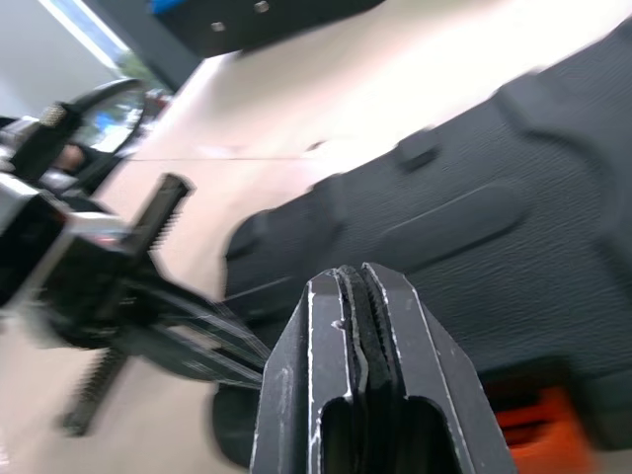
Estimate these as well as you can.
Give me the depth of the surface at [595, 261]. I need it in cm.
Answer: The surface at [595, 261] sits about 10.5 centimetres away.
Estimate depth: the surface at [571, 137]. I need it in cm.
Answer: Depth: 13.5 centimetres.
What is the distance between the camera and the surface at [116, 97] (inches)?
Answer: Roughly 7.0 inches.
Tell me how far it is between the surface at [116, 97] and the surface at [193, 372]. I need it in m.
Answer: Close to 0.129 metres.
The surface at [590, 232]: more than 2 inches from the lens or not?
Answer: yes
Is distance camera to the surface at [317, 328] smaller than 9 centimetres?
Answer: yes
